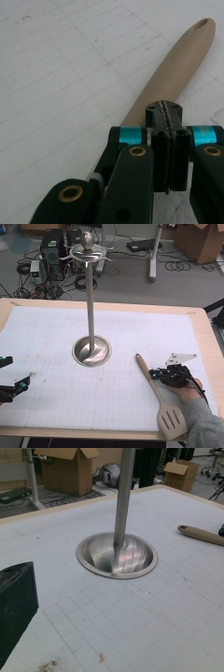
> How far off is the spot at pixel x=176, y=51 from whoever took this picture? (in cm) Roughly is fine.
Its depth is about 11 centimetres.
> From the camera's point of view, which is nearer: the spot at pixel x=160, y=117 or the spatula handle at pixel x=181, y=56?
The spot at pixel x=160, y=117 is the nearer one.
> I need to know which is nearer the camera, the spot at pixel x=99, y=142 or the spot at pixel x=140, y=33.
The spot at pixel x=99, y=142 is nearer the lens.
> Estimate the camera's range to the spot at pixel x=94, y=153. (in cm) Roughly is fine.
Approximately 12 centimetres.
